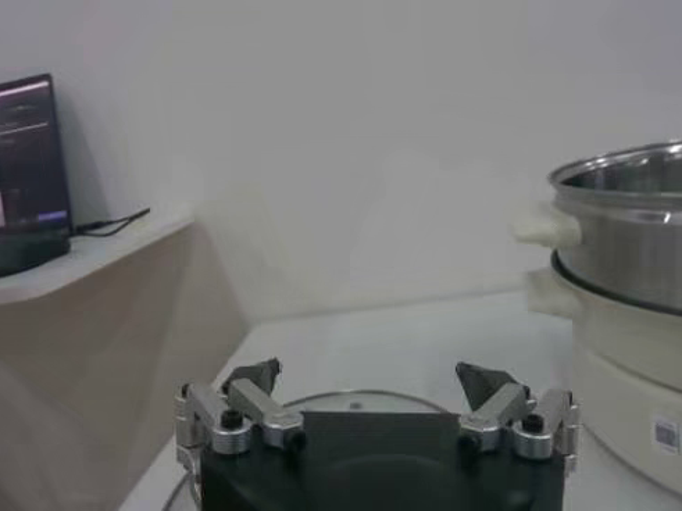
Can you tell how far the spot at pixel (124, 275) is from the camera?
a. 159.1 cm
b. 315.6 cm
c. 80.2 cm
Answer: c.
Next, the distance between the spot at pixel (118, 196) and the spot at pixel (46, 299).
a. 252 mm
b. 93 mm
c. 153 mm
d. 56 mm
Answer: a.
